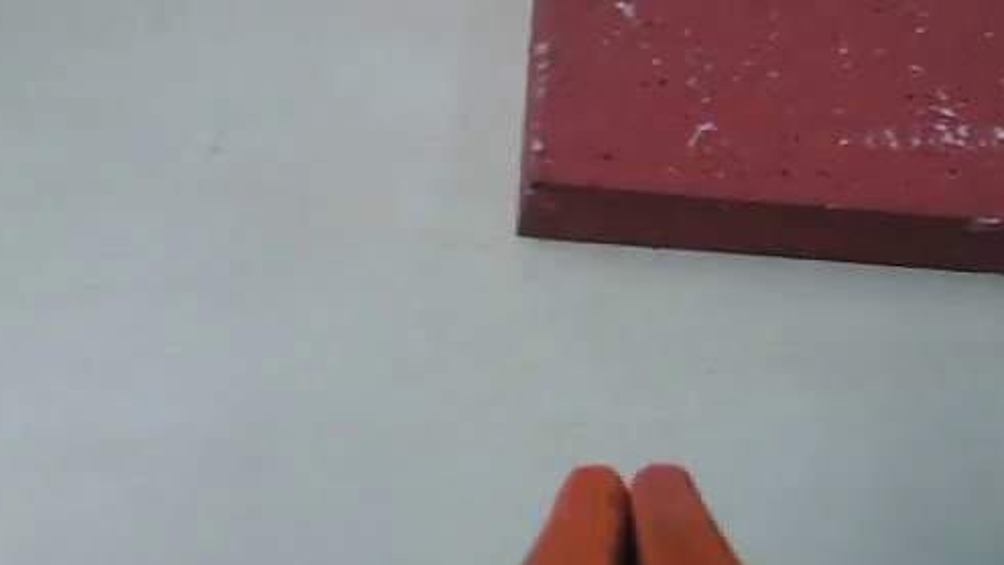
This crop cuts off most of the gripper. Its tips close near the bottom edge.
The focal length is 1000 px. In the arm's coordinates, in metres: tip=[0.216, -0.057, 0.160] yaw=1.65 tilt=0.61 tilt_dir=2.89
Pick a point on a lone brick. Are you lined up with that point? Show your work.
Lone brick: pixel (905, 51)
Spot straight below the gripper: (489, 519)
Gap right in the image ≈ 0.109 m
Gap up in the image ≈ 0.131 m
Image right, in the arm's axes = (cos(yaw), sin(yaw)) = (cos(1.65), sin(1.65)) = (-0.079, 0.997)
Image up, in the arm's axes = (-sin(yaw), cos(yaw)) = (-0.997, -0.079)
Move = gap right × image right + gap up × image up = 0.109 × (-0.079, 0.997) + 0.131 × (-0.997, -0.079) = (-0.139, 0.098) m
New position = tip + move = (0.216, -0.057) + (-0.139, 0.098) = (0.077, 0.041) m
Length of the move = √((-0.139)² + 0.098²) = 0.170 m
Lined up (within 0.02 m)? 0.170 ≥ 0.02, so no
